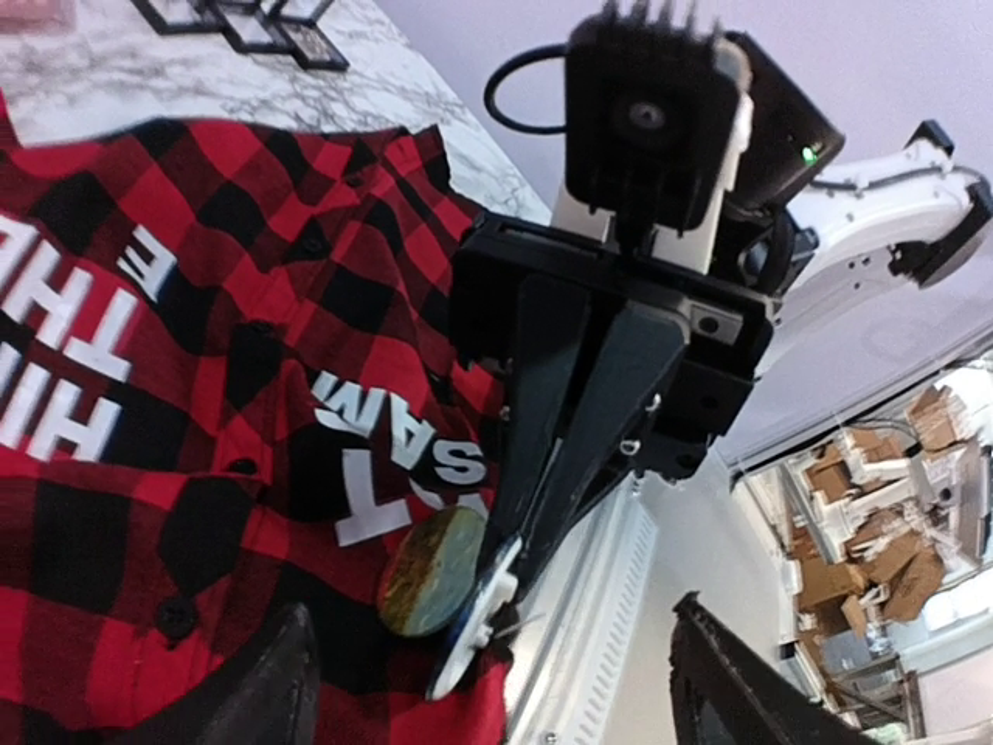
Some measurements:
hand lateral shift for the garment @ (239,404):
left: 4.3 in
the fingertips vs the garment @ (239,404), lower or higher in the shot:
lower
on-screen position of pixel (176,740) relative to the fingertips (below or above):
below
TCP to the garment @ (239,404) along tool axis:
4.9 in
